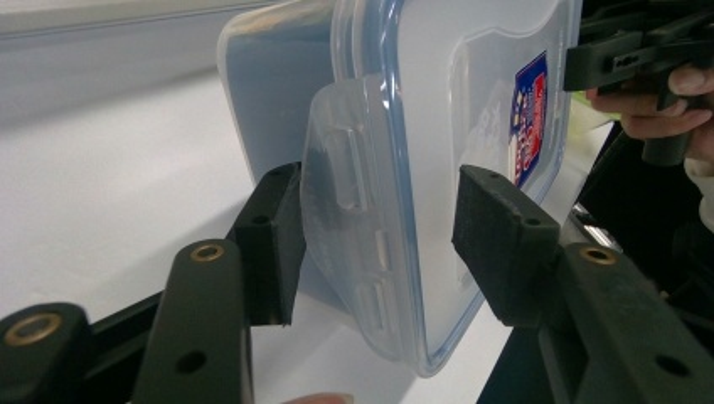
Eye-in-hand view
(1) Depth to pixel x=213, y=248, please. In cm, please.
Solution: Estimated at 7.6cm.
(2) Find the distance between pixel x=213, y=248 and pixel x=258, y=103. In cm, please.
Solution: I get 5.9cm.
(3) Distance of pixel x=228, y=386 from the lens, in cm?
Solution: About 4.7cm from the camera.
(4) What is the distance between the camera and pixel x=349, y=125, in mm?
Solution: Its depth is about 94mm.
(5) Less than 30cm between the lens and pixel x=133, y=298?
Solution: yes
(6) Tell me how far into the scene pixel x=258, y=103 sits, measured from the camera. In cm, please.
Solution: It's about 11.8cm away.
